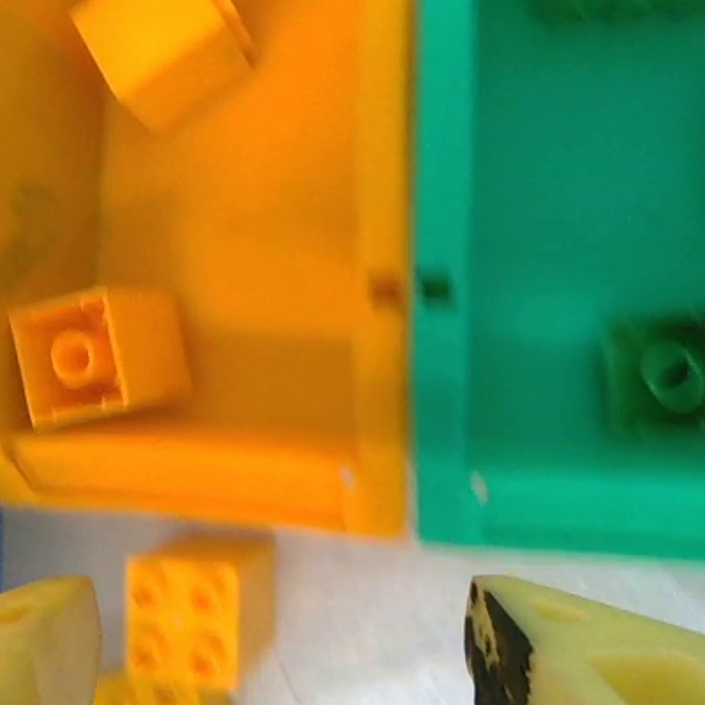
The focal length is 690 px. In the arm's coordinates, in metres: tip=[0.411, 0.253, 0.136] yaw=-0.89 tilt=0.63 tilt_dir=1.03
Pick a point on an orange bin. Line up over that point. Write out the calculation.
Orange bin: at (245, 244)
Going straight down, the gripper lands at: (360, 533)
Gap right in the picture ≈ -0.038 m
Gap up in the picture ≈ 0.085 m
Picture right, in the arm's axes = (cos(yaw), sin(yaw)) = (cos(-0.89), sin(-0.89)) = (0.629, -0.777)
Picture up, in the arm's axes = (-sin(yaw), cos(yaw)) = (0.777, 0.629)
Move = gap right × picture right + gap up × picture up = -0.038 × (0.629, -0.777) + 0.085 × (0.777, 0.629) = (0.042, 0.083) m
Goal = tip + move = (0.411, 0.253) + (0.042, 0.083) = (0.453, 0.336) m
Length of the move = √(0.042² + 0.083²) = 0.093 m
Lined up already (within 0.02 m)? 0.093 ≥ 0.02, so no
